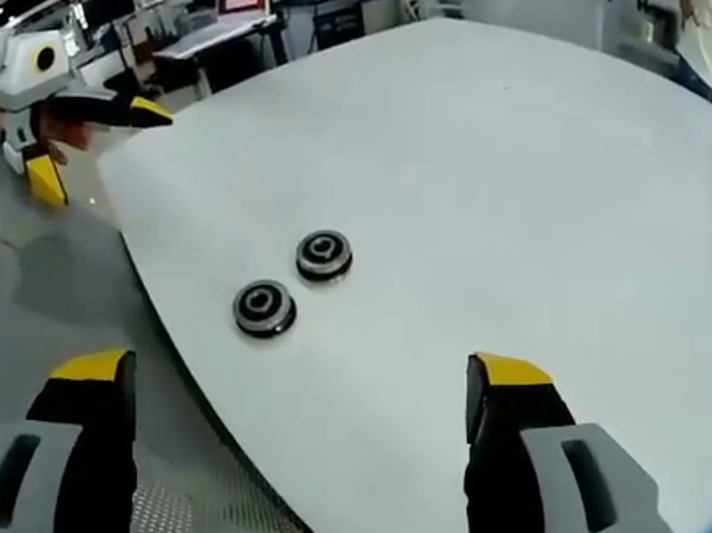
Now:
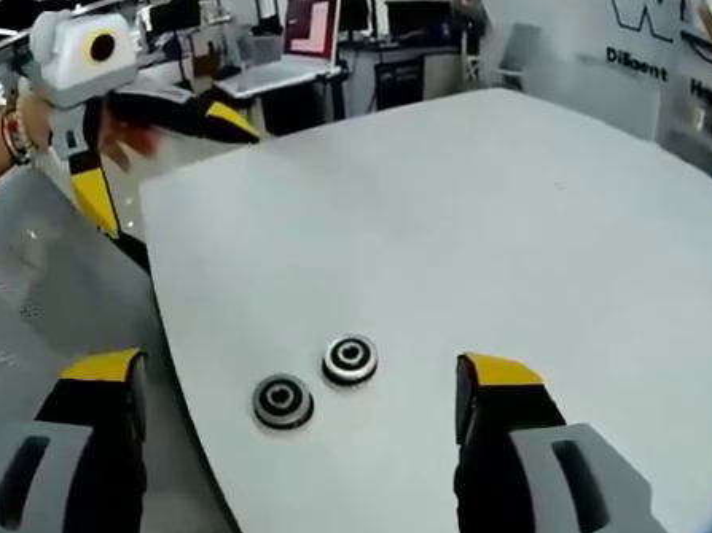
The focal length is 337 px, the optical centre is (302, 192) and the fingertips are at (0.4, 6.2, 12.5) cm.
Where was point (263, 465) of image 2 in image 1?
[253, 379]
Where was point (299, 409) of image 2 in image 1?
[280, 311]
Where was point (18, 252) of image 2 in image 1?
out of view
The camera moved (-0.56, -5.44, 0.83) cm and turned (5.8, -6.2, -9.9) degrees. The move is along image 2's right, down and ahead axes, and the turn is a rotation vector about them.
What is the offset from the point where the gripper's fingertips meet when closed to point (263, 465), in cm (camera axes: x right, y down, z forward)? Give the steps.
Same point in image 1: (253, 379)
Lens distortion: too large to triangulate
Estimated depth ≈ 17.6 cm
Right of the camera ≈ -2.7 cm
Down from the camera ≈ 19.0 cm
Offset = (right, down, depth) − fingertips = (-2.7, 19.0, 17.6) − (0.4, 6.2, 12.5) = (-3.1, 12.8, 5.1) cm
If I closed now, would that point be between the fingertips? no
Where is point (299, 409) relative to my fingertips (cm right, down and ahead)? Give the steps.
Same point in image 1: (280, 311)
Lens distortion: too large to triangulate
Estimated depth ≈ 20.0 cm
Right of the camera ≈ -0.2 cm
Down from the camera ≈ 15.2 cm
Offset = (right, down, depth) − fingertips = (-0.2, 15.2, 20.0) − (0.4, 6.2, 12.5) = (-0.6, 9.0, 7.5) cm
If I closed now, would that point be between the fingertips? no
